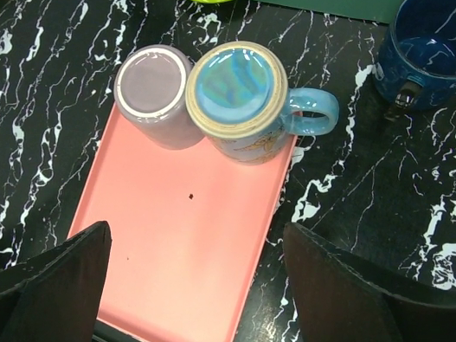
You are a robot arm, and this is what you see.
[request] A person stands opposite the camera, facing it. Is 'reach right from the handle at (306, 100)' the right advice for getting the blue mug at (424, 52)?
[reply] No.
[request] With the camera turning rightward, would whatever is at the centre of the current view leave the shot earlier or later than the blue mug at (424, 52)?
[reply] Earlier.
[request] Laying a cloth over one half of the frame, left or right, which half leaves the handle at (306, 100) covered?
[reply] Right.
